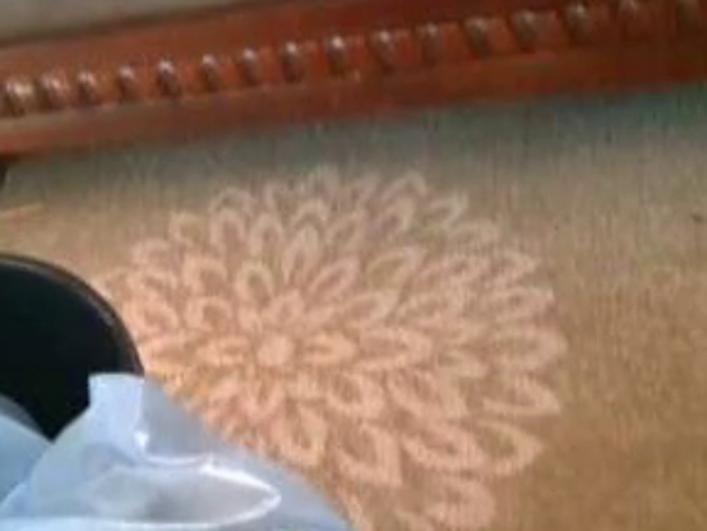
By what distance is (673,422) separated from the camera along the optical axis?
1.772 ft

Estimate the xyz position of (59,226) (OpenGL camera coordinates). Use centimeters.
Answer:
(-31.7, 3.2, -83.9)

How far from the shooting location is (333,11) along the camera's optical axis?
0.687 meters

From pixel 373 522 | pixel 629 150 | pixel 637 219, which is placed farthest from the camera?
pixel 629 150

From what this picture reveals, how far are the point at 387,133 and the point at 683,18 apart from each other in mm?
303

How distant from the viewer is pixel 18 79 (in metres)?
0.744

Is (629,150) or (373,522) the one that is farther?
(629,150)

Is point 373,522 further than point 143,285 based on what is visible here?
No

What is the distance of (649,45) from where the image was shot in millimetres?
660

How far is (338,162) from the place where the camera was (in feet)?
2.739

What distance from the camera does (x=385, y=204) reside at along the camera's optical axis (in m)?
0.771

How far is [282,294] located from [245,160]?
201mm

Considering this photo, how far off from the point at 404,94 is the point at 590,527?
12.82 inches

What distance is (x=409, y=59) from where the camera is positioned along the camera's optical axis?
0.688m

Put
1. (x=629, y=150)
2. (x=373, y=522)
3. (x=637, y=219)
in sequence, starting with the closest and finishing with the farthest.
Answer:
1. (x=373, y=522)
2. (x=637, y=219)
3. (x=629, y=150)

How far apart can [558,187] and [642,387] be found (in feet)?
0.688

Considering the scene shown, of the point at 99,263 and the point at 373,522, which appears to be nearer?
the point at 373,522

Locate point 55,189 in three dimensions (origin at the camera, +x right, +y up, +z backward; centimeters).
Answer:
(-34.4, 6.6, -89.6)

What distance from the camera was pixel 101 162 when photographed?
36.31 inches

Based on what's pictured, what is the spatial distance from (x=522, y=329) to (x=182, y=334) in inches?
11.22

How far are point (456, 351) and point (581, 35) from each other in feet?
0.710

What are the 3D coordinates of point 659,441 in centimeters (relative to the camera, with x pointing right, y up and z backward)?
(19.8, -8.7, -53.1)

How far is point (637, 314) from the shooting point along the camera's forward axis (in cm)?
61.5
